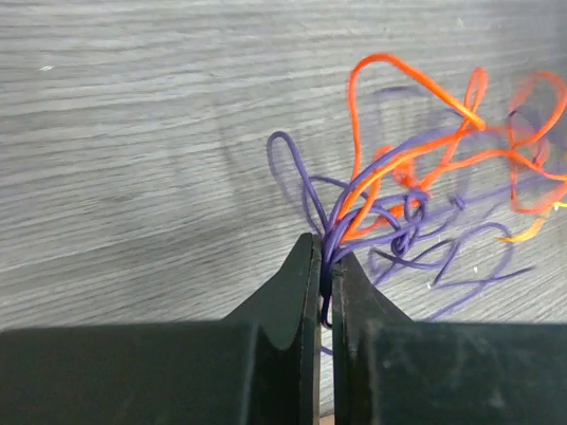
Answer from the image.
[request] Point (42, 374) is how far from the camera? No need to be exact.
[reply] About 3 cm.
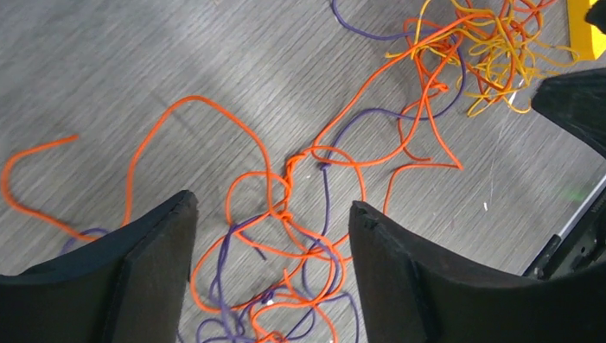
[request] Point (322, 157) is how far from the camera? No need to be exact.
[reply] About 23 cm.
